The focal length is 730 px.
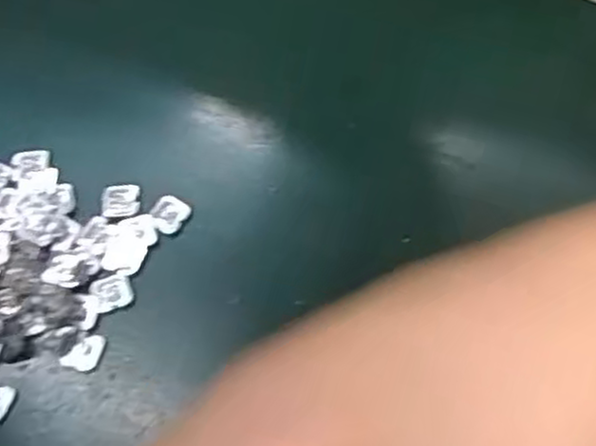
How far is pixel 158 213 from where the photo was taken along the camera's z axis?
22.9 cm

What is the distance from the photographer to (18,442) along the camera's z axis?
0.213 meters

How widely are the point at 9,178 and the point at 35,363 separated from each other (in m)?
0.057

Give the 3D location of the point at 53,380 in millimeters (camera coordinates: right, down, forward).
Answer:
(-68, 44, 218)

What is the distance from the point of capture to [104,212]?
23.0 centimetres

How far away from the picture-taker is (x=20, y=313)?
0.722 feet

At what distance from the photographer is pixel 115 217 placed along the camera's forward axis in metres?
0.229

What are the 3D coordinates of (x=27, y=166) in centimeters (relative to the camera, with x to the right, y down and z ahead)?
(-8.2, -1.8, 23.6)

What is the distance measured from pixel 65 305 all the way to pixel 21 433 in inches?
1.41

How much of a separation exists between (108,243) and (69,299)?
0.063 feet

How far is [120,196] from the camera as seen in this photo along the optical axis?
231 mm

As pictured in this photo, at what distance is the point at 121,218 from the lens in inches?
9.03

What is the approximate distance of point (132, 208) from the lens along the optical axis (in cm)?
23.0

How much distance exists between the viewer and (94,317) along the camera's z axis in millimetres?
220

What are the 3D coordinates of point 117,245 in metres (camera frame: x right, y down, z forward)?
(-0.053, 0.006, 0.227)

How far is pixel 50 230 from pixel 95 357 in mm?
40
